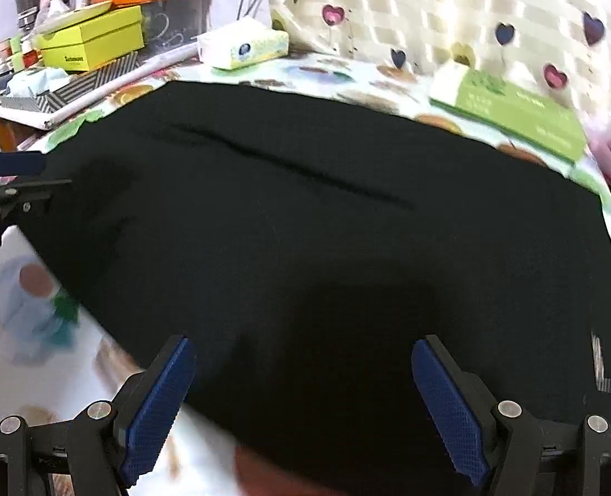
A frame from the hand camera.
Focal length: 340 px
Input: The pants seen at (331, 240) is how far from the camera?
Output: 22.5 cm
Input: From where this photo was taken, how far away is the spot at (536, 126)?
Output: 35.9 cm
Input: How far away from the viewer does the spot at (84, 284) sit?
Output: 19.4 cm
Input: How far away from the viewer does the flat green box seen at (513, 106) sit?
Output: 36.4 cm
